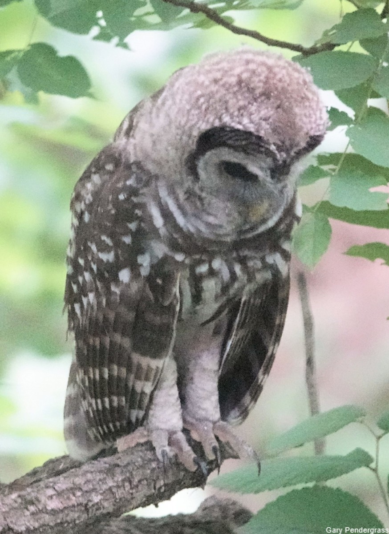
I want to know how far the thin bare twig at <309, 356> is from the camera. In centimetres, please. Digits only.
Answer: 77.6
